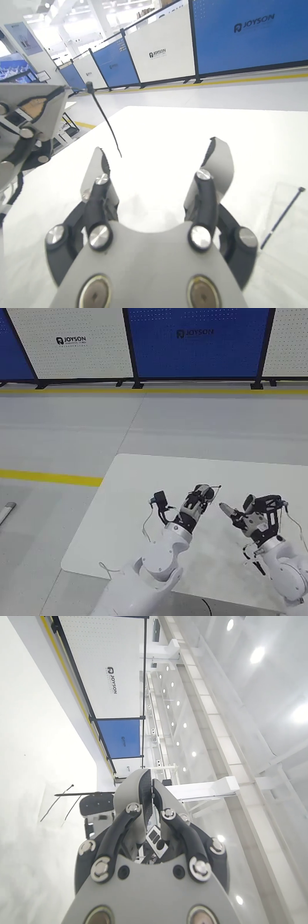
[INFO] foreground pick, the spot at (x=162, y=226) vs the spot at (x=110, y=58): spot at (x=162, y=226)
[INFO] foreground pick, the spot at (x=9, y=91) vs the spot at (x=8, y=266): spot at (x=9, y=91)
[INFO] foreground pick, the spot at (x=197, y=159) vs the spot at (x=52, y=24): spot at (x=197, y=159)
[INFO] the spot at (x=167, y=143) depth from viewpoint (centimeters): 36
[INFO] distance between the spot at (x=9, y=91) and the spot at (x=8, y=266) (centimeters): 33
